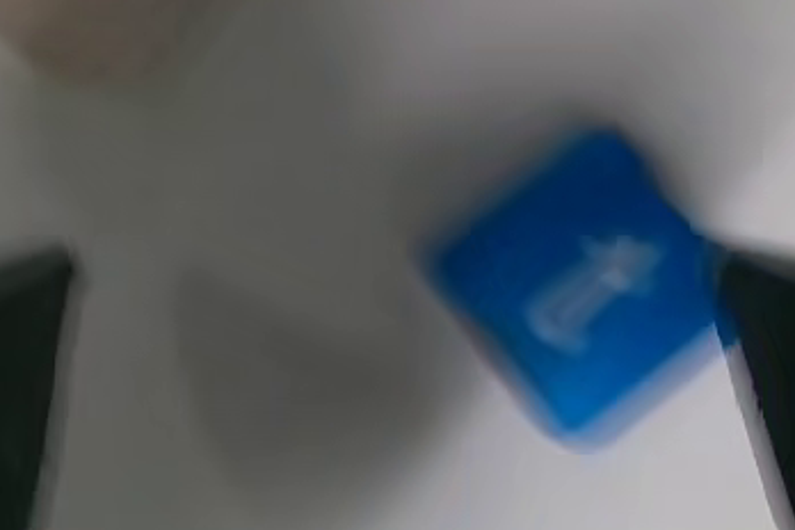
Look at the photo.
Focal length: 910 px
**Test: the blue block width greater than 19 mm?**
Yes.

